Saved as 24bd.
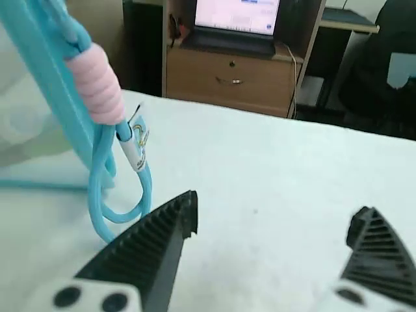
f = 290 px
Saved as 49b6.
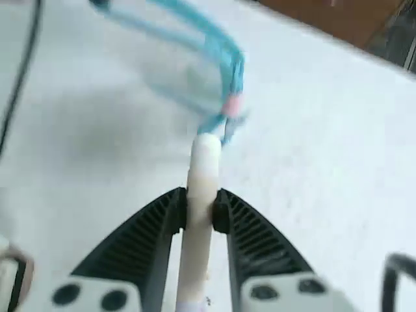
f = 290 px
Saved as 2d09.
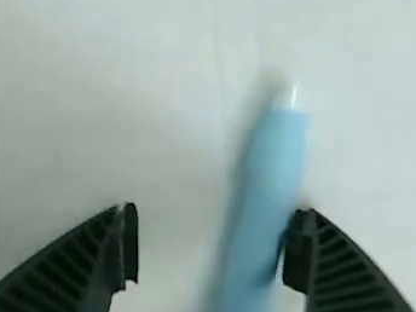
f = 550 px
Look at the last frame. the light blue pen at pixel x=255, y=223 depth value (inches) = 5
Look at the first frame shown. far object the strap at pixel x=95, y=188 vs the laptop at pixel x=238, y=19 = laptop
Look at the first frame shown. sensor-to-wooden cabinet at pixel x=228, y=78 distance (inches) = 47
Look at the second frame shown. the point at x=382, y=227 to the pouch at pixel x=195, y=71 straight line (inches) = 12
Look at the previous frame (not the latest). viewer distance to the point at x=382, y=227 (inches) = 14
